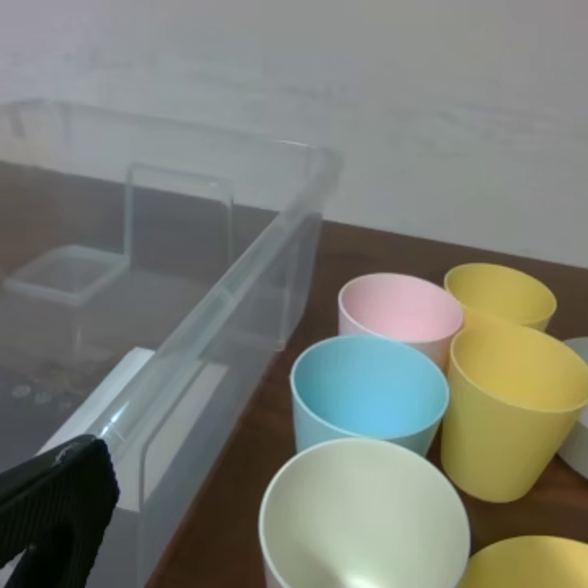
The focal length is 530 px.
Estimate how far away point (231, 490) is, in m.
0.291
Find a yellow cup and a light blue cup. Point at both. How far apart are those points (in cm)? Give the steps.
Yellow cup: pixel (518, 374), depth ≈ 32.2 cm
Light blue cup: pixel (369, 384), depth ≈ 29.6 cm
Offset across the image ≈ 9.1 cm
Depth offset = 32.2 - 29.6 = 2.6 cm
Straight-line distance = sqrt(offset across the image^2 + depth offset^2) = sqrt(9.1^2 + 2.6^2) = 9.5 cm
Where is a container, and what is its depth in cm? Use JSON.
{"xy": [79, 263], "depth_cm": 46.5}
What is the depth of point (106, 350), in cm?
37.3
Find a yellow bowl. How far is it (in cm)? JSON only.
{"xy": [530, 562], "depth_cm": 23.0}
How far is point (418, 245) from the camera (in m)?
0.603
